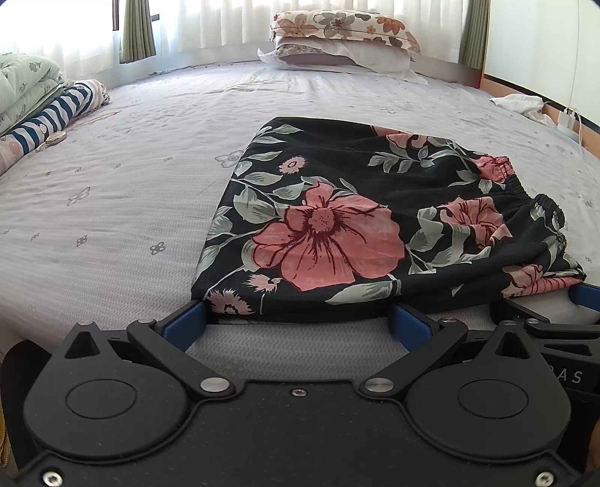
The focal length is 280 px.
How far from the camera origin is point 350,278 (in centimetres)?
16.3

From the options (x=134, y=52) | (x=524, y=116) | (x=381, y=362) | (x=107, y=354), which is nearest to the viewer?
(x=107, y=354)

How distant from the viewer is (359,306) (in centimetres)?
13.7

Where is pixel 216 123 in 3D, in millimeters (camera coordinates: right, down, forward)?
(-134, -177, 410)

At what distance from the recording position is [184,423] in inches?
1.76

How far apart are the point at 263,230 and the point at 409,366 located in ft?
0.443

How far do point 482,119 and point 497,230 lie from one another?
0.656 metres

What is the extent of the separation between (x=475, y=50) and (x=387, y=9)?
0.639 m

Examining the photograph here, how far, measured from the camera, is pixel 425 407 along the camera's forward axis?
4.8 cm

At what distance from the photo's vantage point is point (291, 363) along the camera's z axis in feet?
0.410

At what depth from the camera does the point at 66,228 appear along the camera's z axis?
200 millimetres

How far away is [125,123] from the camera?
484 mm

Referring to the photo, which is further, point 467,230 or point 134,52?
point 134,52

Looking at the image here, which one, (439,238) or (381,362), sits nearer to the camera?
(381,362)

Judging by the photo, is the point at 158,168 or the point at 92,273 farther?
the point at 158,168

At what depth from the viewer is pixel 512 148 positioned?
44.7 centimetres

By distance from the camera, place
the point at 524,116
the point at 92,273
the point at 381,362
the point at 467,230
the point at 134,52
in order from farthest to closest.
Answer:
the point at 134,52 → the point at 524,116 → the point at 467,230 → the point at 92,273 → the point at 381,362

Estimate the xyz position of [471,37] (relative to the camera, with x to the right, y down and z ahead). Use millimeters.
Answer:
(1139, -1318, 1251)

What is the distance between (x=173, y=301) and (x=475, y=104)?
114.5 centimetres

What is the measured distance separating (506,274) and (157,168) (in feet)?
1.134

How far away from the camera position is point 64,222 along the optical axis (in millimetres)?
208

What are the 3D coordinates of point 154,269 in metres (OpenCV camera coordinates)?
(-0.097, 0.023, 0.168)

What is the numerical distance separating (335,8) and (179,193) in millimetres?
1682
